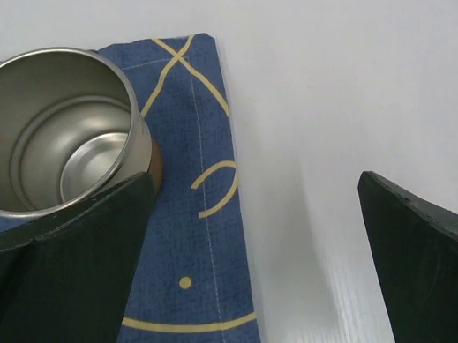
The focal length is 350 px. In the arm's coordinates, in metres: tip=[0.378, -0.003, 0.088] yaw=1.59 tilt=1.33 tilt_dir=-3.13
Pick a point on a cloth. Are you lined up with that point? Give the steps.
Cloth: at (191, 289)
Spot straight below the gripper: (252, 217)
Offset right in the picture ≈ -0.034 m
Offset up in the picture ≈ -0.041 m
Picture right, in the arm's axes = (cos(yaw), sin(yaw)) = (cos(1.59), sin(1.59)) = (-0.019, 1.000)
Picture up, in the arm's axes = (-sin(yaw), cos(yaw)) = (-1.000, -0.019)
Move = offset right × picture right + offset up × picture up = -0.034 × (-0.019, 1.000) + (-0.041) × (-1.000, -0.019) = (0.042, -0.033) m
Target = tip + move = (0.378, -0.003) + (0.042, -0.033) = (0.420, -0.036) m
Length of the move = √(0.042² + (-0.033)²) = 0.053 m
Lined up (within 0.02 m)? 0.053 ≥ 0.02, so no
